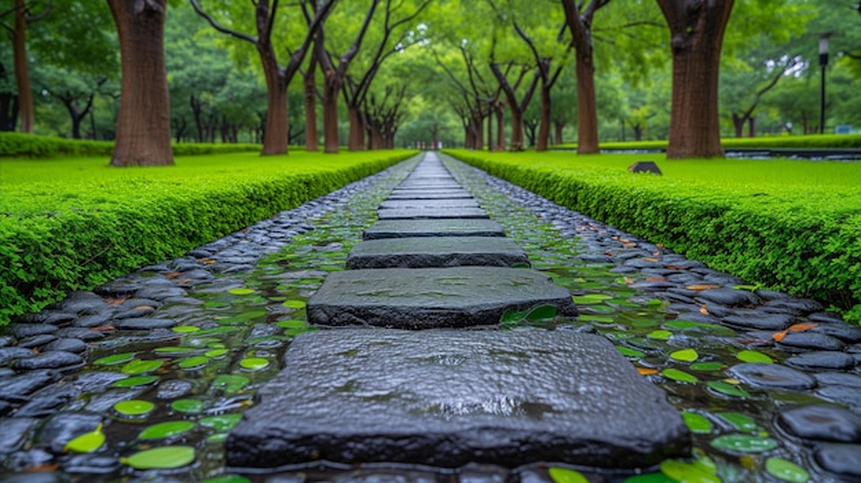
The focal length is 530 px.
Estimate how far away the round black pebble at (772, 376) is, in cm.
187.1
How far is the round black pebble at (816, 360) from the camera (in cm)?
200.2
